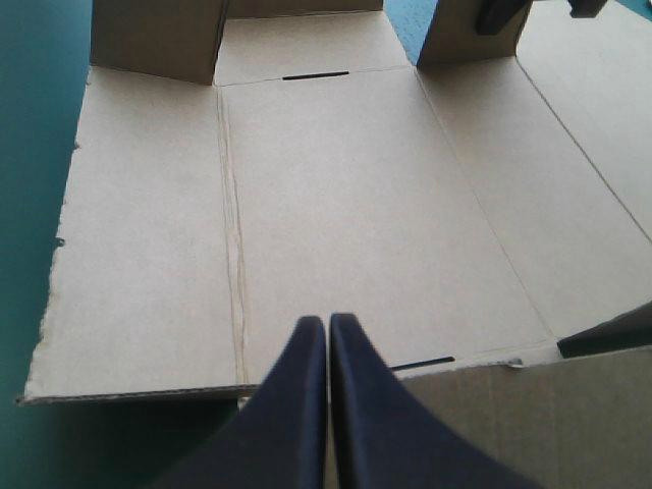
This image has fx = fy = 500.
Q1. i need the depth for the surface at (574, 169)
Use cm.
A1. 37.5 cm

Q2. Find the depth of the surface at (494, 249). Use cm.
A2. 32.6 cm

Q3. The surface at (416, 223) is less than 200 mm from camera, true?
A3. No

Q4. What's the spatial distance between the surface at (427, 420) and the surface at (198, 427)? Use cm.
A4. 21.6 cm

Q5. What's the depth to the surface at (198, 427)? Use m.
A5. 0.258 m

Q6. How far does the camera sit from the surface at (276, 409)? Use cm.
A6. 7.8 cm

